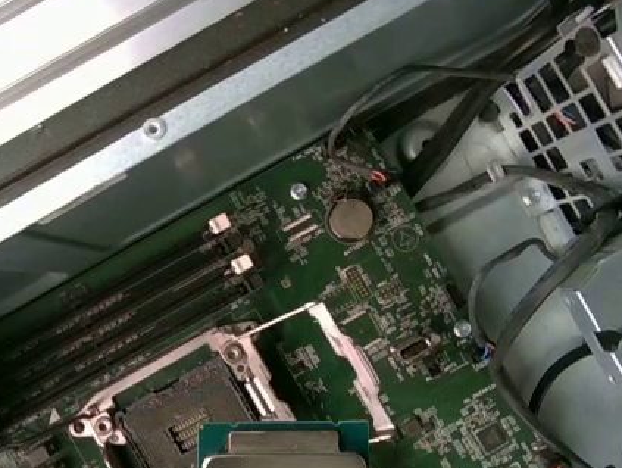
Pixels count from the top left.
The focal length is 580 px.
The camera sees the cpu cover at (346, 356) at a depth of 274 millimeters.
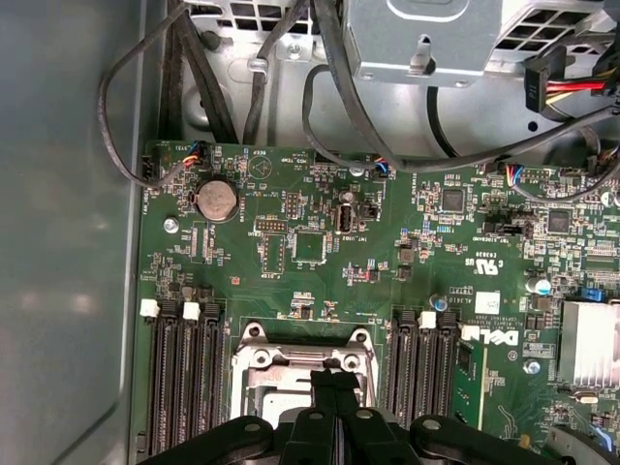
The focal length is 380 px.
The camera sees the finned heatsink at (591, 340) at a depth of 193 millimeters.
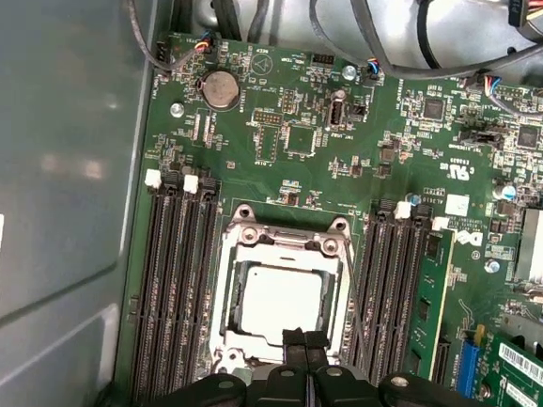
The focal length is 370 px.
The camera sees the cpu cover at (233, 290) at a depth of 215 millimeters.
